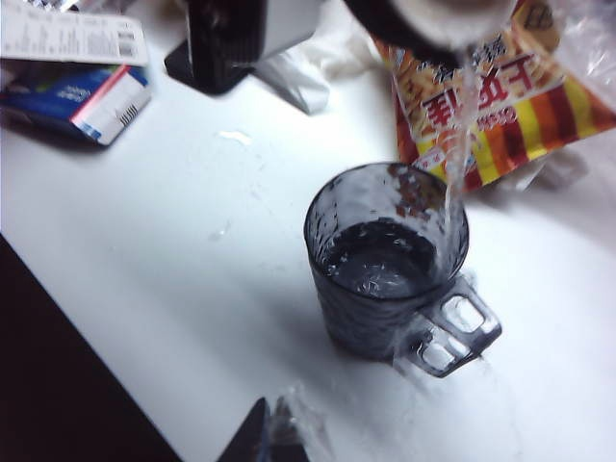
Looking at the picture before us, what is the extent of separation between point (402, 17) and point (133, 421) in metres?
0.260

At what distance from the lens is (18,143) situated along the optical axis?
15.68 inches

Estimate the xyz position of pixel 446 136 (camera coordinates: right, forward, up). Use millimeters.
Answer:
(92, 306, 65)

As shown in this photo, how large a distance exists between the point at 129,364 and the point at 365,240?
17.1 cm

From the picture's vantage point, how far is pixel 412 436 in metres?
0.246

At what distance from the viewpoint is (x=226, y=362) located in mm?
277

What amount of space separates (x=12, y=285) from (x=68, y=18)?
0.883ft

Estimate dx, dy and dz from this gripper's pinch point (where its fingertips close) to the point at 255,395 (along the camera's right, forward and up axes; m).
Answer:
(-0.026, 0.169, -0.063)

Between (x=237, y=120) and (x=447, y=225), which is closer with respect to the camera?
(x=447, y=225)

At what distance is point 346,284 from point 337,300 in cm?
7.5

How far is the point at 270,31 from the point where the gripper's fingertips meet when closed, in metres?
0.097

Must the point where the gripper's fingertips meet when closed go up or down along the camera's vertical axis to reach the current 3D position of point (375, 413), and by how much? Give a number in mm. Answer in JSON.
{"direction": "down", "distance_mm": 69}

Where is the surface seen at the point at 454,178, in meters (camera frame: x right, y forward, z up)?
(0.099, 0.307, 0.036)

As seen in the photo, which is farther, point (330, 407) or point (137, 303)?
point (137, 303)

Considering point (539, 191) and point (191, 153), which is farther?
point (191, 153)

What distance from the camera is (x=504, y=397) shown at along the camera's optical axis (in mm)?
252

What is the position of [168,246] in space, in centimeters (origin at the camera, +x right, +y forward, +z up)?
(-10.7, 32.5, -1.3)

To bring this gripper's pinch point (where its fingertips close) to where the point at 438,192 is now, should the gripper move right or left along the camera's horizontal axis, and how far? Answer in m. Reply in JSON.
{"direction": "right", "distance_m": 0.071}

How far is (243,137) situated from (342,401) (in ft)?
0.751

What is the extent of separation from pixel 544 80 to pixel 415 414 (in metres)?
0.227

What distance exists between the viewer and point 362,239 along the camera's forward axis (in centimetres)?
27.4

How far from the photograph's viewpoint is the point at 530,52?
291mm

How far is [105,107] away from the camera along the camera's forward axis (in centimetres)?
37.7

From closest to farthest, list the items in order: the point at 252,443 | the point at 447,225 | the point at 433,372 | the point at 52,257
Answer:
the point at 252,443 → the point at 447,225 → the point at 433,372 → the point at 52,257

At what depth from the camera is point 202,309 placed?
0.974 ft

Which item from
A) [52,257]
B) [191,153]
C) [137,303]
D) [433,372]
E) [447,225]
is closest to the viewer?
[447,225]

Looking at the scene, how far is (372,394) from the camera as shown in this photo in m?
0.259
